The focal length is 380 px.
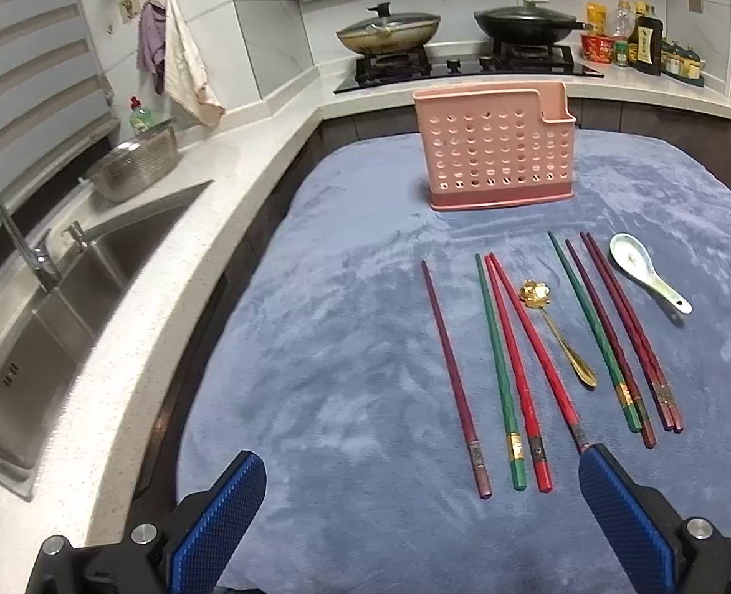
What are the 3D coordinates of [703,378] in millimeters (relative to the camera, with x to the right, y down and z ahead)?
(266, 58, 211)

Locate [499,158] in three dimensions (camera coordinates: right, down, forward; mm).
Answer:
(150, -164, 406)

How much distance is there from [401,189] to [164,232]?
361 millimetres

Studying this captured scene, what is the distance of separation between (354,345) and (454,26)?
139.1cm

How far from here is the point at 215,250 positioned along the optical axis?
457mm

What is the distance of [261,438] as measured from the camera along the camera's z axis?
0.288 metres

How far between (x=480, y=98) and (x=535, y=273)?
0.656ft

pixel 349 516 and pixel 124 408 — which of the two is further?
pixel 124 408

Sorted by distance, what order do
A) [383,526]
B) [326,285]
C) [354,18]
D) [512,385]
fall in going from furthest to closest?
[354,18]
[326,285]
[512,385]
[383,526]

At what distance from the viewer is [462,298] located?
0.342 meters

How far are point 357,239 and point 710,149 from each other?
3.806 ft

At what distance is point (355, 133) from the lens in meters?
0.945

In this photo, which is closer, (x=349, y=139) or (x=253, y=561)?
(x=253, y=561)

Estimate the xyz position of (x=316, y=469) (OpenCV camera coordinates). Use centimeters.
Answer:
(-3.8, 12.3, 25.7)

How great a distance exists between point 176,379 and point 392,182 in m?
0.399

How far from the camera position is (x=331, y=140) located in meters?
0.965

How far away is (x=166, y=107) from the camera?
895 millimetres

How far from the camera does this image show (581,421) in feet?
0.744

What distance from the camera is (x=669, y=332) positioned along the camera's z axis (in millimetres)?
253

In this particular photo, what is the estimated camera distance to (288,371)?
1.075 ft

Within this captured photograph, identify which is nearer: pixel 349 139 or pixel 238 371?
pixel 238 371

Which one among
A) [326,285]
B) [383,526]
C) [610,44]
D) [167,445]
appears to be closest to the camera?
[383,526]

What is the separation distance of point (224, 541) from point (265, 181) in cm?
59.5
